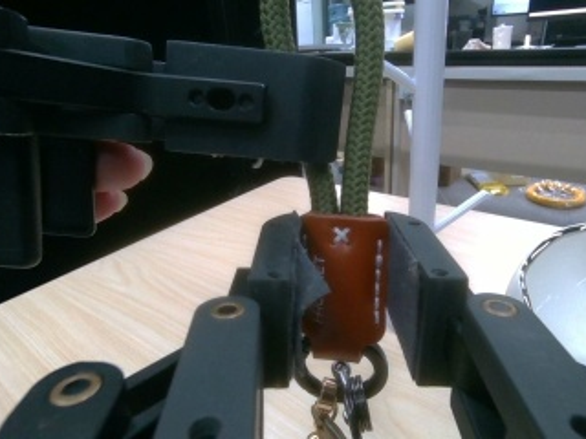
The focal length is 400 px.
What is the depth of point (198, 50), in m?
0.086
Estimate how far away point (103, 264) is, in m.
0.451
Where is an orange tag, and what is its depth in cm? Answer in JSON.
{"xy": [345, 240], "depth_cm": 9.0}
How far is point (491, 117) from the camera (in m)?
1.483
